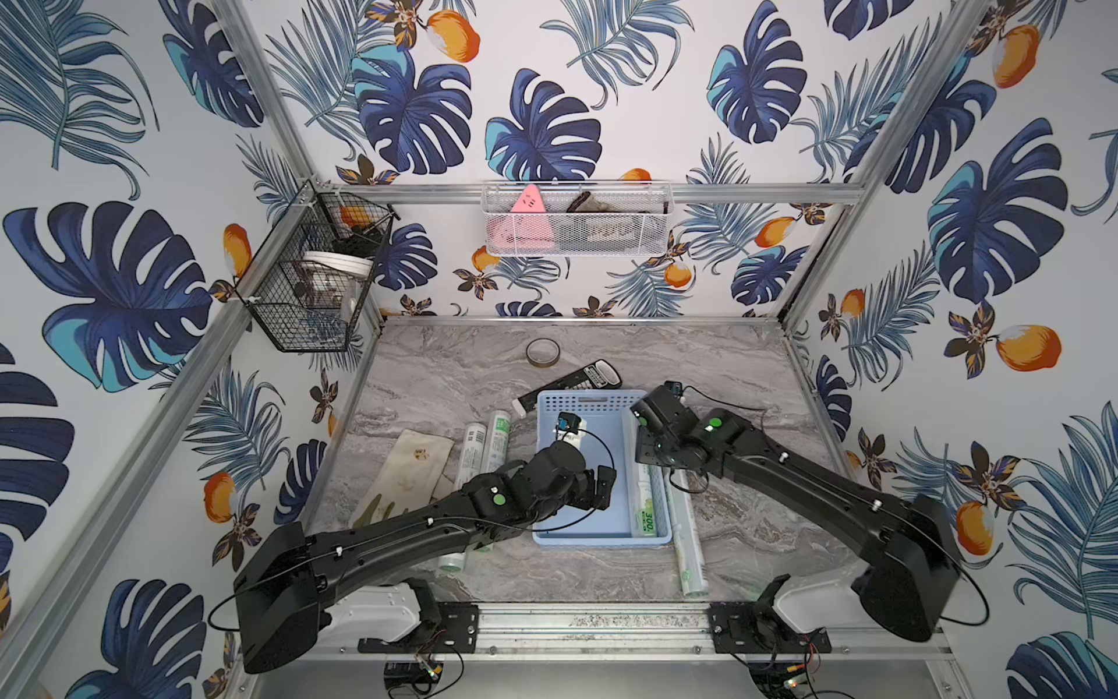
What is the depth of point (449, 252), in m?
1.117
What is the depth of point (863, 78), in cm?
80.6
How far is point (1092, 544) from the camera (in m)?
0.544
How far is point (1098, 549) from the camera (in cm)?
53.6
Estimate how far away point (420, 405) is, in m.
1.059
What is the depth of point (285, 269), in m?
0.801
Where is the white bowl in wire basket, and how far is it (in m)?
(317, 267), 0.794 m
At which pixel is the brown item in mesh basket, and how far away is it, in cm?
(585, 202), 91.9 cm
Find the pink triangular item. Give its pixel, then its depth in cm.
(528, 228), 88.6 cm
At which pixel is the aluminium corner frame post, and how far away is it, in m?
(962, 25), 0.712 m
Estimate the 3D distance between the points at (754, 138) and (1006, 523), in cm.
79.0
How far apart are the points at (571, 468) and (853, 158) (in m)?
0.905
